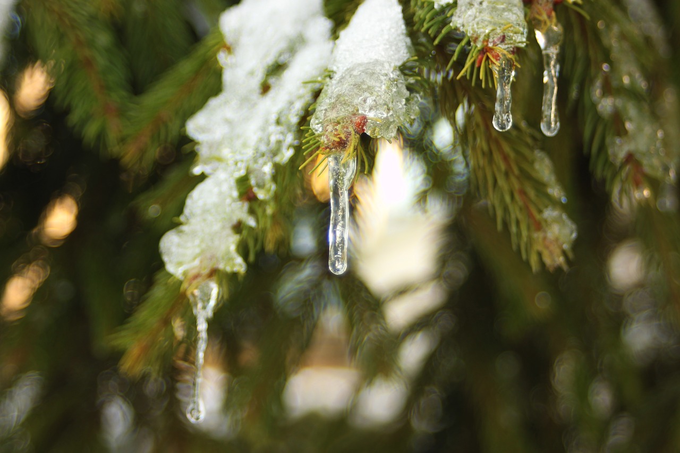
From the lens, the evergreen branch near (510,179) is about 281 millimetres away.
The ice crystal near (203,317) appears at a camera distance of 290 millimetres.
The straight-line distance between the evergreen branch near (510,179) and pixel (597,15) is 75 millimetres.
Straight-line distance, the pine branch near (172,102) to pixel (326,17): 81 millimetres.
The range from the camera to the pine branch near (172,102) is 328 millimetres.
